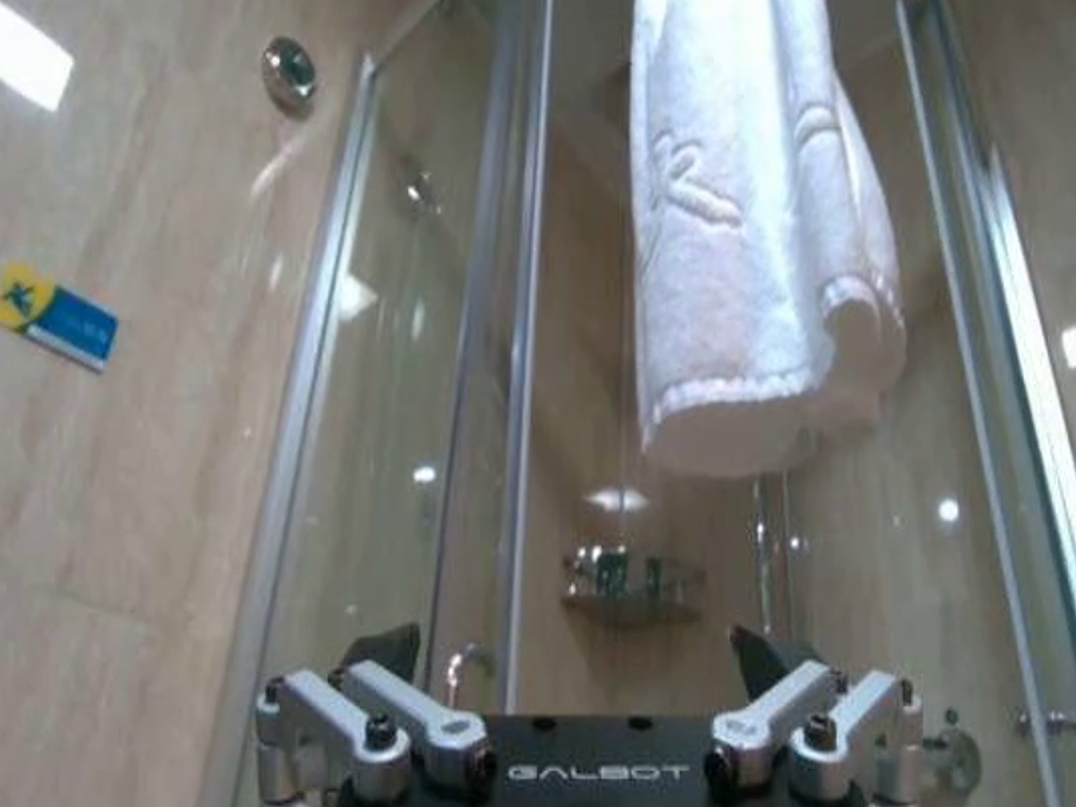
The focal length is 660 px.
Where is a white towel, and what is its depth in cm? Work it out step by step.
Position in the image: (767, 270)
Edges: (635, 206), (884, 200)
Apparent size = sqrt((884 - 635)^2 + (206 - 200)^2) = 249 px
Actual size: about 20.3 cm
Depth = focal length * actual size / apparent size = 660 * 20.3 / 249 = 53.8 cm
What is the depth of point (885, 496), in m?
1.162
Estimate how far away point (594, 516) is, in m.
1.486
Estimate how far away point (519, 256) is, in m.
0.730
